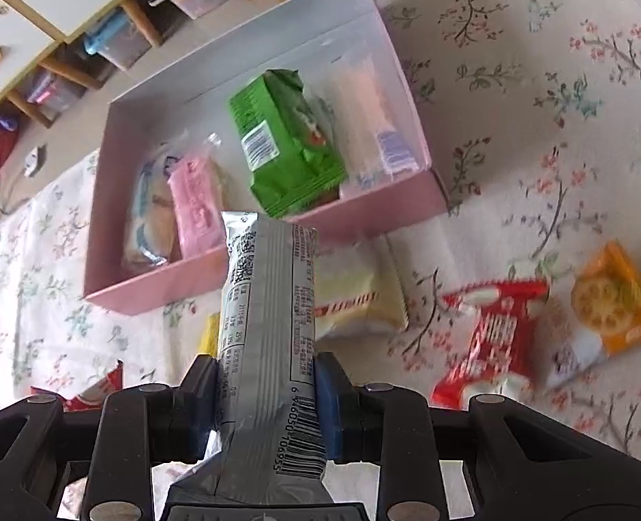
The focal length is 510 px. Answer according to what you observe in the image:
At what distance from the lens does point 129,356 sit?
349mm

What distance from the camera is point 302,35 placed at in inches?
14.91

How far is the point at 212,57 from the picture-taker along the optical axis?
388 mm

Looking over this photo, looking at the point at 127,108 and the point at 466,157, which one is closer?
the point at 466,157

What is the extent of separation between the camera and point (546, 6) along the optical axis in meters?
0.29

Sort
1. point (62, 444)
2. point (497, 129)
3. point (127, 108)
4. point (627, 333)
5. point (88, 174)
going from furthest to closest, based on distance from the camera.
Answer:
point (88, 174), point (127, 108), point (497, 129), point (627, 333), point (62, 444)

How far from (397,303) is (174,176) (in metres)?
0.19

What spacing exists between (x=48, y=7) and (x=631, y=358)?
121.3 cm

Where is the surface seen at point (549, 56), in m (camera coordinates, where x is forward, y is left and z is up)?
(0.282, -0.149, 0.127)

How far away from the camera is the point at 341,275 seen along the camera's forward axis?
27.8cm

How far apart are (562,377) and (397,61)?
0.19m

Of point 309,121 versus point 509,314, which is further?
point 309,121

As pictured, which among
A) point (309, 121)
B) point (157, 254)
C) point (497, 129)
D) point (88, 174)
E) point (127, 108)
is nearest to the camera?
point (497, 129)

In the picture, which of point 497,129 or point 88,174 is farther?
point 88,174

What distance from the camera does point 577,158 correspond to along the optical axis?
0.828ft

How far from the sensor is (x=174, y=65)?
38.9cm

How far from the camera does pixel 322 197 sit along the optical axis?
1.000ft

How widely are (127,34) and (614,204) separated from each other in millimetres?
1194

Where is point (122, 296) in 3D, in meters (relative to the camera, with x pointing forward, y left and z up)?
(0.330, 0.135, -0.026)

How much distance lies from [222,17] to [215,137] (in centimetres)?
84.1

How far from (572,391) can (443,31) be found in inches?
9.92

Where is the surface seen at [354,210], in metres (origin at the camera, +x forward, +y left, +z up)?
(0.267, -0.018, 0.026)

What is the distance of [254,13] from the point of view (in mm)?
1001
